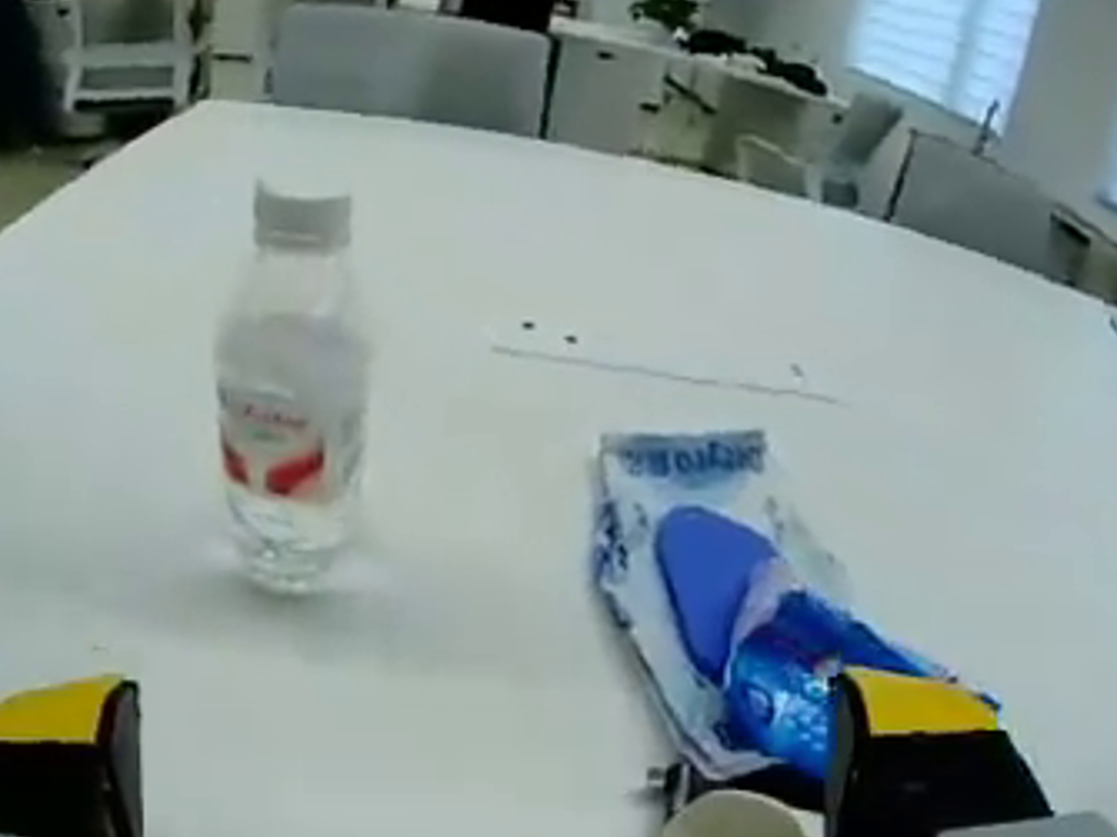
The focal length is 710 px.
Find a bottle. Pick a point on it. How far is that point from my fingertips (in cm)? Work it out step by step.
Where the fingertips would meet: at (470, 646), depth ≈ 12.4 cm
Bottle: at (288, 351), depth ≈ 22.2 cm
Forward = object depth − fingertip depth = 22.2 − 12.4 = 9.8 cm
Right of the fingertips ≈ -6.1 cm
Down from the fingertips ≈ -5.8 cm
Total distance = √(forward² + right² + down²) = √(9.8² + (-6.1)² + (-5.8)²) = 12.9 cm
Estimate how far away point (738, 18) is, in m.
5.113
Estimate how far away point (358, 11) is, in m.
1.024
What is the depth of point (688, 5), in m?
3.166
